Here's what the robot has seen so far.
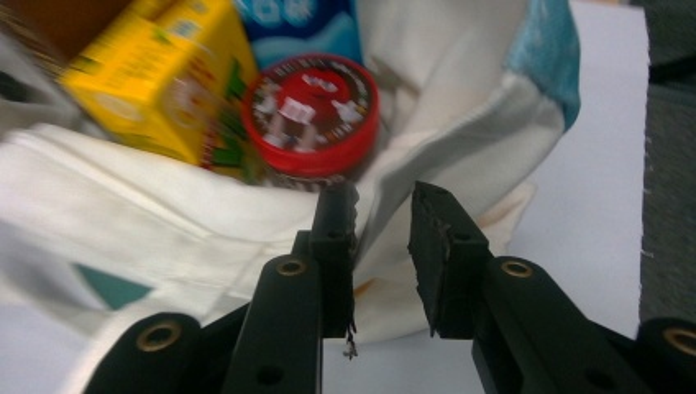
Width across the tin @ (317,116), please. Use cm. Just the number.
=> 6.3
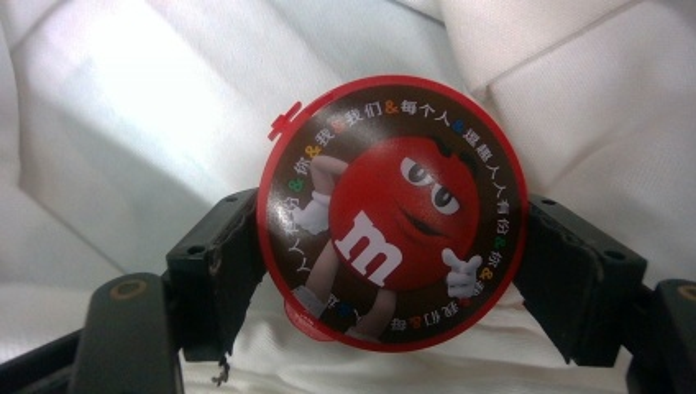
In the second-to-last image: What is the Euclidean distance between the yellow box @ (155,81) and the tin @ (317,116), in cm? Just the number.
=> 6.5
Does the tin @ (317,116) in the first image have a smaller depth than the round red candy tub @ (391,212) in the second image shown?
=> no
